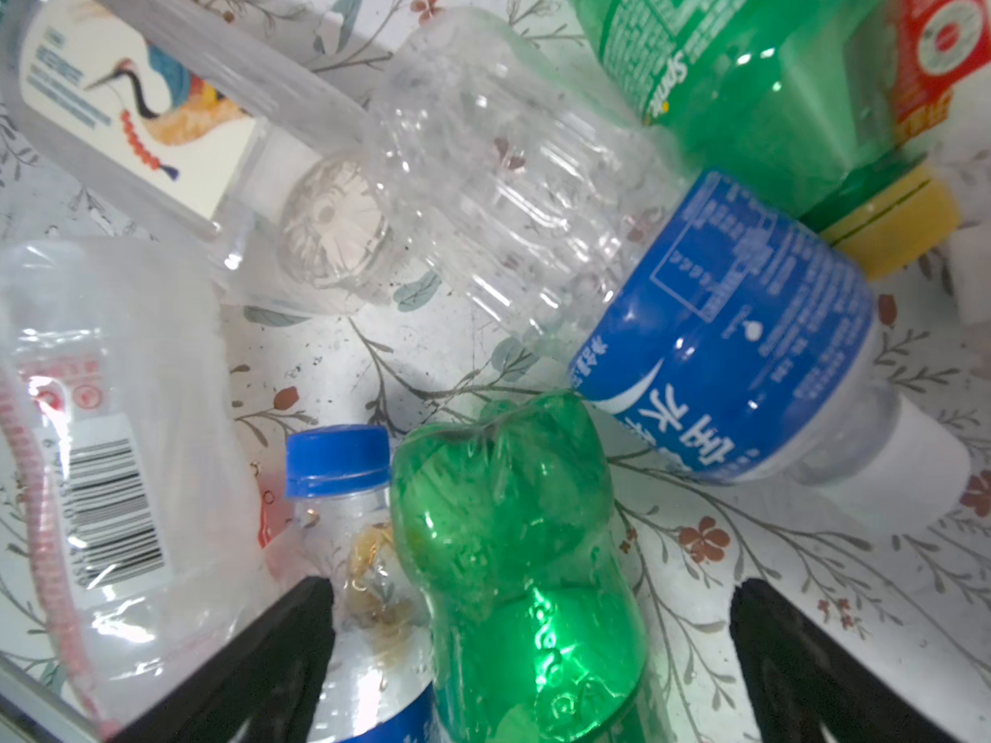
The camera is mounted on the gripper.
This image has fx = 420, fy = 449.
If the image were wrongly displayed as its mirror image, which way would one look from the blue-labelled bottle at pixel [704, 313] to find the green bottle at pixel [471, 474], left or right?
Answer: Right.
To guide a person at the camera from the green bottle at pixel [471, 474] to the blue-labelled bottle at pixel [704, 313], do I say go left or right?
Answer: Right.
